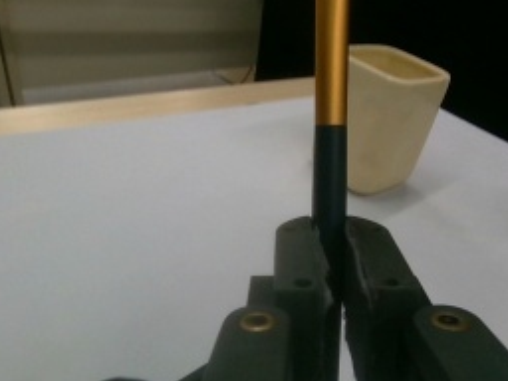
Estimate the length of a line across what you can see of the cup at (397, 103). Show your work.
Actual size: about 12.6 cm
Edge pixels: (394, 185), (400, 50)
Apparent size = sqrt((400 - 394)^2 + (185 - 50)^2) = 135 px
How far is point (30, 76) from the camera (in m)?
1.355
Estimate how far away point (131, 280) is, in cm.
26.6
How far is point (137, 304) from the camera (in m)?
0.252
